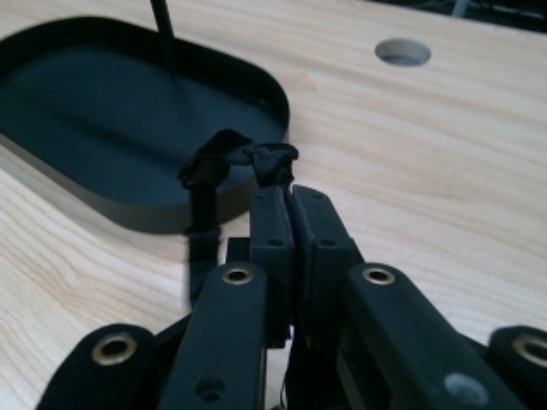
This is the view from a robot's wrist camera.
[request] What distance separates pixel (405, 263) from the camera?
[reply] 21.0 cm.
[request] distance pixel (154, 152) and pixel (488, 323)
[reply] 23.0 cm.
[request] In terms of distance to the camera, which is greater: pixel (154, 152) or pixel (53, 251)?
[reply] Pixel (154, 152).
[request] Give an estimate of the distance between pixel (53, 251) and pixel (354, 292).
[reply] 21.1 cm.
